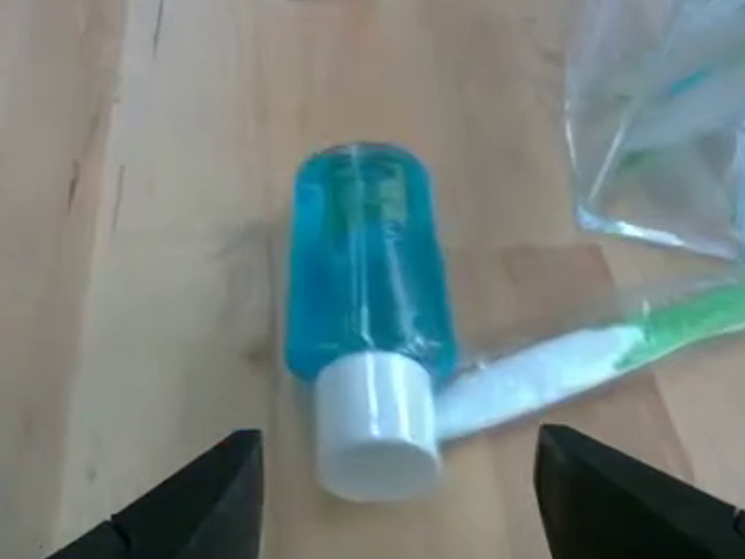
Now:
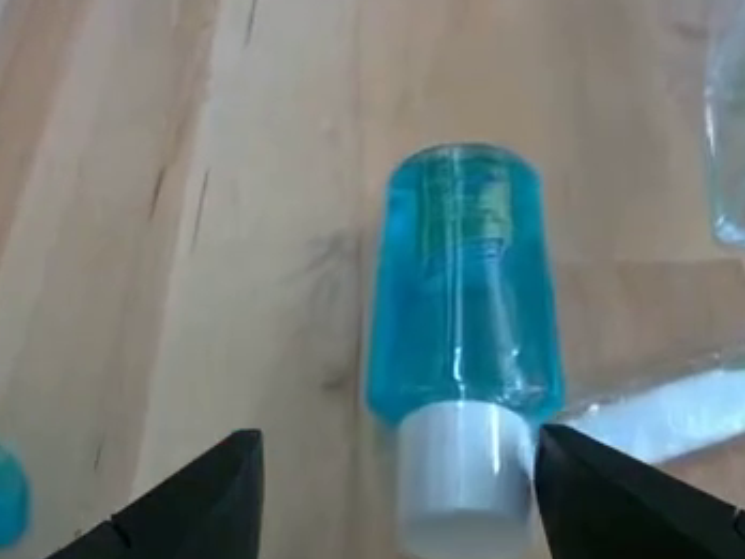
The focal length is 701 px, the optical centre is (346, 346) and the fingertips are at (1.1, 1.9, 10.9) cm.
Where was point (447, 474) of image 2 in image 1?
[360, 412]
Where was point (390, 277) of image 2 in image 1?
[302, 255]
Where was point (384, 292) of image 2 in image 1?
[297, 267]
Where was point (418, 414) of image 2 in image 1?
[332, 366]
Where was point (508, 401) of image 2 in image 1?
[411, 352]
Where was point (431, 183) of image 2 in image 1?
[335, 176]
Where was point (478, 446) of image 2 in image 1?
[387, 389]
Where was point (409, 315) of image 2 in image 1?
[320, 285]
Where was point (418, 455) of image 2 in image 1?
[333, 400]
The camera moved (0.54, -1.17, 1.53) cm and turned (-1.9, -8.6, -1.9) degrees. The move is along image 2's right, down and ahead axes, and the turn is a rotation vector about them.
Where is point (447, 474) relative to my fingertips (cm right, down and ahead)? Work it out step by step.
In image 1: (360, 412)
Lens distortion: small
Corrected for the turn = (360, 412) rotated by (1.9, 8.6, 1.9) degrees = (464, 392)
Disparity in y = 392 - 474 = -82 px
Pixels from centre = 392 - 346 = 46 px
Depth = (focal length * move down - pixels from centre * move ahead) / disparity = (701 * (-1.17) - 46 * 1.53) / (-82) = (-820.17 - 70.38) / (-82) = -890.55 / (-82) = 10.9 cm
Right of the camera = (x - centre x) * depth / focal length = (447 - 346) * 10.9 / 701 = 1.6 cm
Down from the camera = (y - centre y) * depth / focal length = (474 - 346) * 10.9 / 701 = 2.0 cm
From the fingertips = (right, down, depth) - fingertips = (1.6, 2.0, 10.9) - (1.1, 1.9, 10.9) = (0.5, 0.1, 0.0) cm
Between the fingers? yes
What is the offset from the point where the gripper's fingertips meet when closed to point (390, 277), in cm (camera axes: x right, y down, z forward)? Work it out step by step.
In image 1: (302, 255)
Lens distortion: small
Corrected for the turn = (302, 255) rotated by (1.9, 8.6, 1.9) degrees = (411, 231)
Disparity in y = 231 - 277 = -46 px
Pixels from centre = 231 - 346 = -115 px
Depth = (focal length * move down - pixels from centre * move ahead) / disparity = (701 * (-1.17) - (-115) * 1.53) / (-46) = (-820.17 - (-175.95)) / (-46) = -644.22 / (-46) = 14.0 cm
Right of the camera = (x - centre x) * depth / focal length = (390 - 346) * 14.0 / 701 = 0.9 cm
Down from the camera = (y - centre y) * depth / focal length = (277 - 346) * 14.0 / 701 = -1.4 cm
From the fingertips = (right, down, depth) - fingertips = (0.9, -1.4, 14.0) - (1.1, 1.9, 10.9) = (-0.2, -3.3, 3.1) cm
Between the fingers? no
